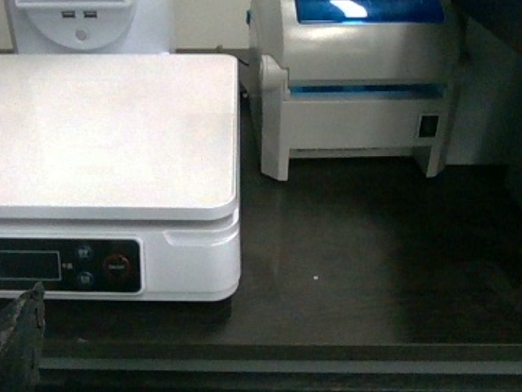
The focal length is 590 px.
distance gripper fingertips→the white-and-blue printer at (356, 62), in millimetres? about 420 mm
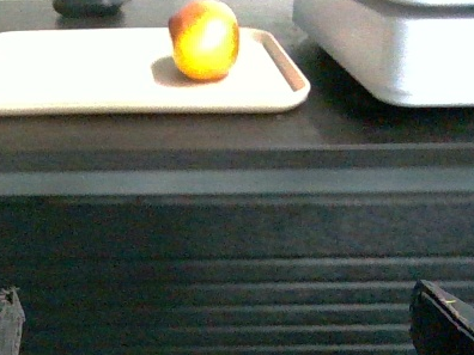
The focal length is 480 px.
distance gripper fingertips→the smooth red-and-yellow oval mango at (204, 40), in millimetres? about 326 mm
